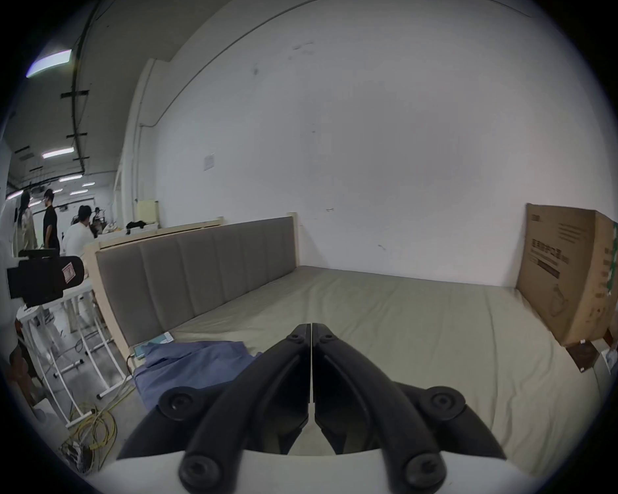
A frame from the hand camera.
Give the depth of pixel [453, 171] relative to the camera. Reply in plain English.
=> From the look of it, pixel [453, 171] is 75.4 centimeters from the camera.
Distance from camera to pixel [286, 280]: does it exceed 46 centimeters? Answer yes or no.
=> Yes
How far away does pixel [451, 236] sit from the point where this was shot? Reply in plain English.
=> In camera coordinates, pixel [451, 236] has a depth of 83.4 centimeters.
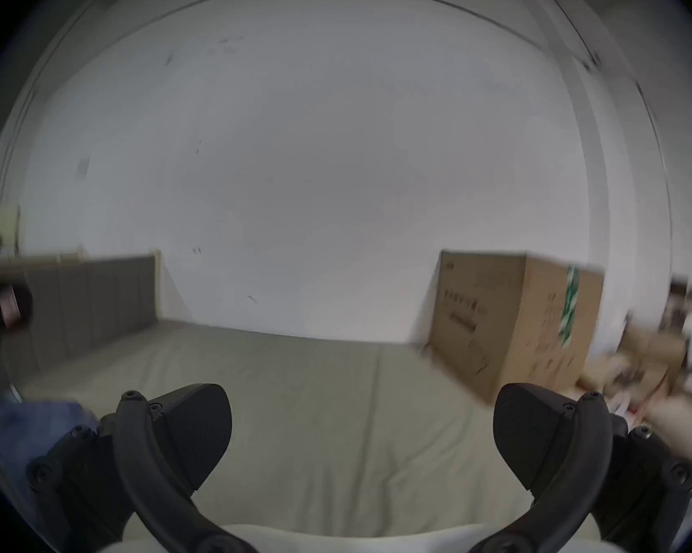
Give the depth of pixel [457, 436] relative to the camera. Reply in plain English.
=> From the look of it, pixel [457, 436] is 47.1 centimeters from the camera.
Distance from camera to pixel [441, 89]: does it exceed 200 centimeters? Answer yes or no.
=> No
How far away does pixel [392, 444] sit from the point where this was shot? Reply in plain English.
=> In camera coordinates, pixel [392, 444] has a depth of 45.7 centimeters.
